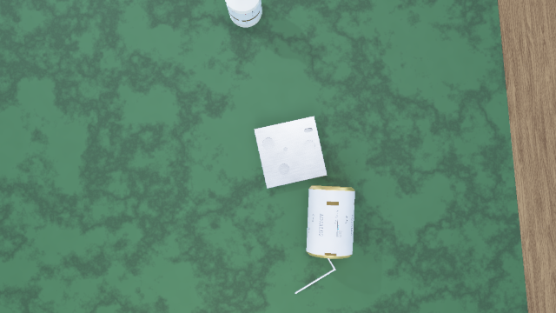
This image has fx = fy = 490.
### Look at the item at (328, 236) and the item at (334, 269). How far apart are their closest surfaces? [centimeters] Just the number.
0.6

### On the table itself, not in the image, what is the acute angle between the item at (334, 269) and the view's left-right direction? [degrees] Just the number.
31

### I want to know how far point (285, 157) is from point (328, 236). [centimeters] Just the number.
15.2

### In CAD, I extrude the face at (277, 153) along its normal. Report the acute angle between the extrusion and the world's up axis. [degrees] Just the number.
1

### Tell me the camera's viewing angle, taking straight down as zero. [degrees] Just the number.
2

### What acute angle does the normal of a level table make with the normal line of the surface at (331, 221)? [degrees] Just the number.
4

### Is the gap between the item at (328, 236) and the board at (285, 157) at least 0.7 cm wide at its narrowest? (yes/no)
Yes.

